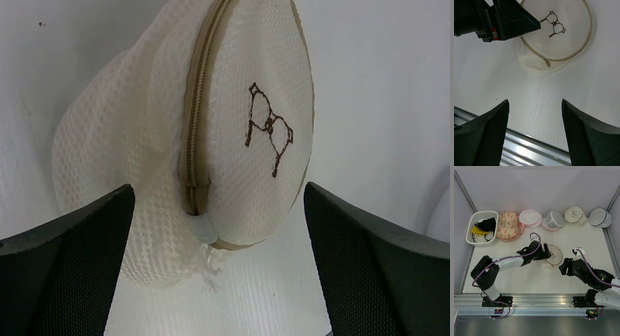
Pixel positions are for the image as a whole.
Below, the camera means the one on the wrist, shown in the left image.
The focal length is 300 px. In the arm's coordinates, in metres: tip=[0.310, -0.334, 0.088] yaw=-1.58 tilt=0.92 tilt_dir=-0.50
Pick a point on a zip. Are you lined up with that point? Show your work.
Zip: at (200, 89)
Where the gripper would land, going straight down: (215, 190)
Gap right in the picture ≈ -0.020 m
Gap up in the picture ≈ 0.046 m
Picture right, in the arm's axes = (cos(yaw), sin(yaw)) = (cos(-1.58), sin(-1.58)) = (-0.009, -1.000)
Picture up, in the arm's axes = (-sin(yaw), cos(yaw)) = (1.000, -0.009)
Move = gap right · picture right + gap up · picture up = -0.020 · (-0.009, -1.000) + 0.046 · (1.000, -0.009) = (0.046, 0.020) m
Goal = tip + move = (0.310, -0.334) + (0.046, 0.020) = (0.356, -0.314) m
Distance to move = √(0.046² + 0.020²) = 0.050 m
Lined up (within 0.02 m)? 0.050 ≥ 0.02, so no
